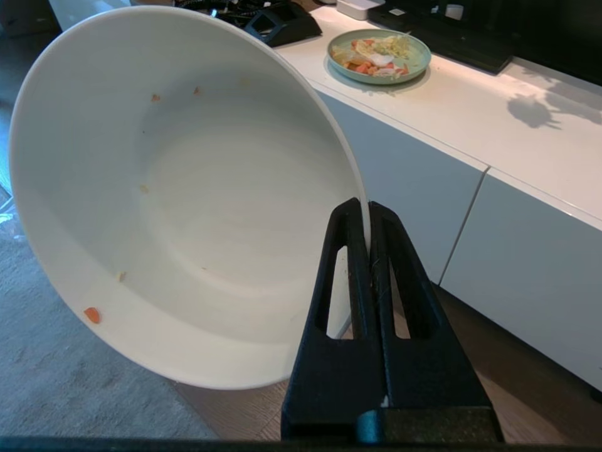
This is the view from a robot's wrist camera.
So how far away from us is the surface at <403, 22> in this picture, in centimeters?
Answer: 87.2 centimeters
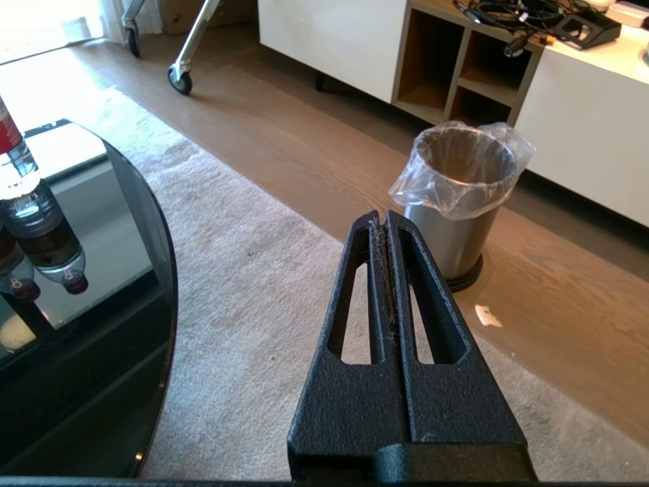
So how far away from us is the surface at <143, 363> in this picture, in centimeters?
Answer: 39.6 centimeters
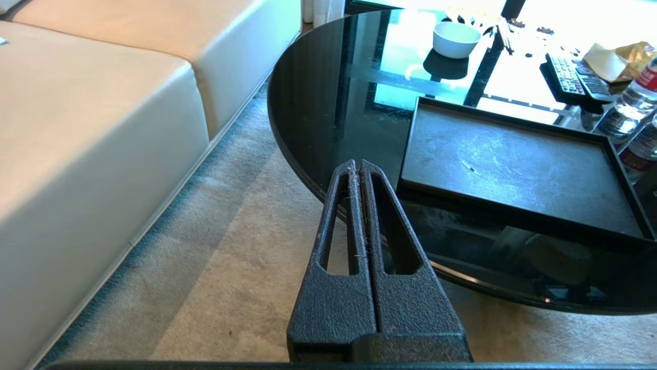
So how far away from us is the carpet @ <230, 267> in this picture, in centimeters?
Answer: 88.8 centimeters
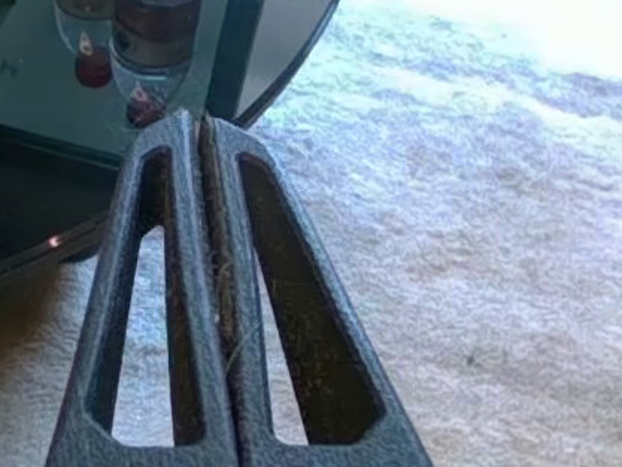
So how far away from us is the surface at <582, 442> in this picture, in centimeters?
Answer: 97.5 centimeters
